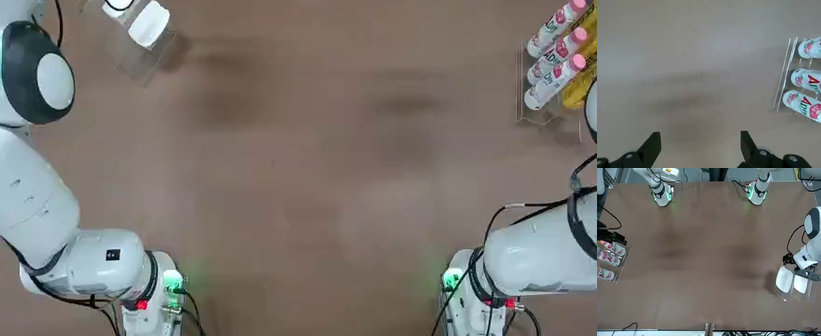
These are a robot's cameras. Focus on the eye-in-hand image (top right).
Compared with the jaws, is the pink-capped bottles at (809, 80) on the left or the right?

Right.

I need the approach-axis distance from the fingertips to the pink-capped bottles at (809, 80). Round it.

27 cm.

